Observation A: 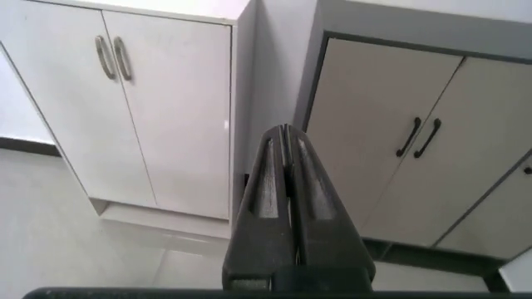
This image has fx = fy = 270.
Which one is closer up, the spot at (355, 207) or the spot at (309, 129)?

the spot at (309, 129)

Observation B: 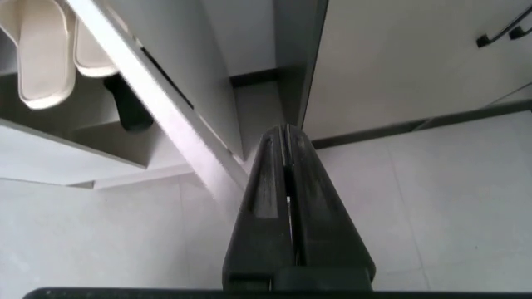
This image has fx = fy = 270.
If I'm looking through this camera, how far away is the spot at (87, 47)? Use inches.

15 inches

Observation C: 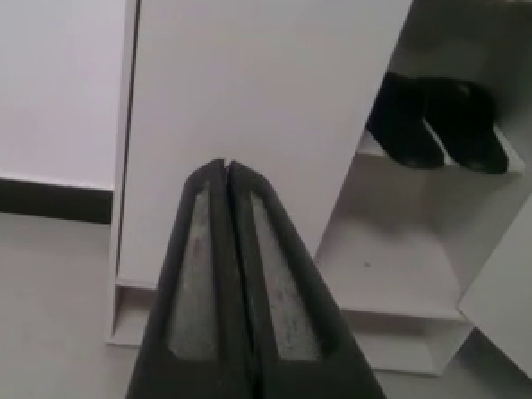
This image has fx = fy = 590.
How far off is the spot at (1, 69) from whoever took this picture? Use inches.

30 inches

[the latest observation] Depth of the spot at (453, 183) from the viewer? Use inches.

34 inches

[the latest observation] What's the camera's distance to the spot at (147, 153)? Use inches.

22 inches

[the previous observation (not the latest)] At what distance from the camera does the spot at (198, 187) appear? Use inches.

43 inches

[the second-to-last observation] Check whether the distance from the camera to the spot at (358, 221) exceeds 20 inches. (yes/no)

yes

